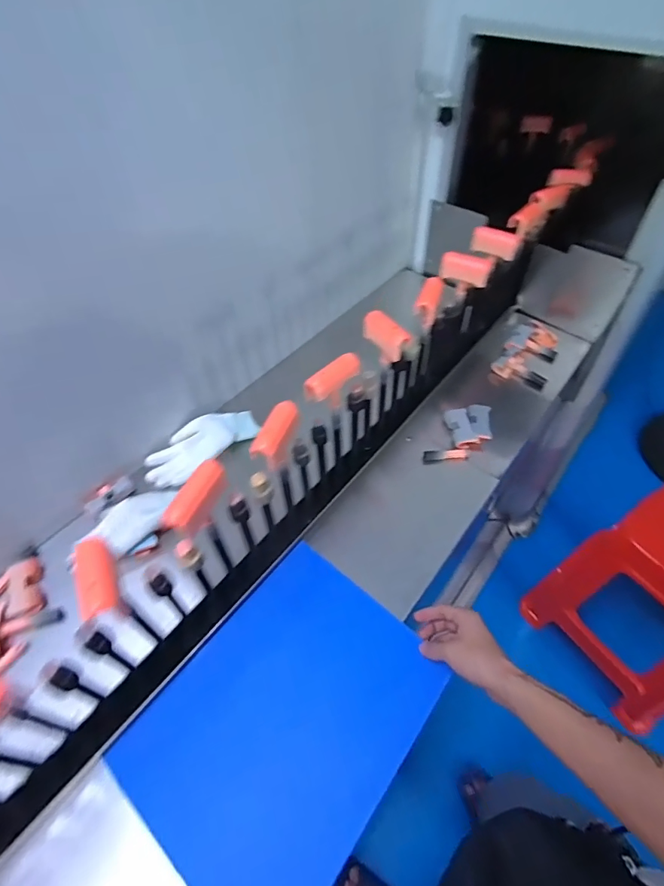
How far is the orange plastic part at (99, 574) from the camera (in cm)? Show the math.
Endpoints: (85, 538), (98, 616)
Real size ≈ 7.3 cm
Size in the image = √((98 - 85)² + (616 - 538)²) = 79 px
Focal length ≈ 450 px
Depth = focal length × real size / size in the image = 450 × 7.3 / 79 = 41.6 cm
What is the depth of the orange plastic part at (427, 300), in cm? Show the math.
Endpoints: (439, 277), (423, 328)
Real size ≈ 8.6 cm
Size in the image = √((439 - 423)² + (328 - 277)²) = 53 px
Depth = focal length × real size / size in the image = 450 × 8.6 / 53 = 73.0 cm
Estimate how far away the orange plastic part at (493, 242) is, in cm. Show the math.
Endpoints: (472, 234), (521, 248)
Real size ≈ 9.5 cm
Size in the image = √((521 - 472)² + (248 - 234)²) = 51 px
Depth = focal length × real size / size in the image = 450 × 9.5 / 51 = 83.8 cm
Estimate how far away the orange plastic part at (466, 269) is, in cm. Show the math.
Endpoints: (440, 265), (491, 274)
Real size ≈ 9.0 cm
Size in the image = √((491 - 440)² + (274 - 265)²) = 52 px
Depth = focal length × real size / size in the image = 450 × 9.0 / 52 = 77.9 cm
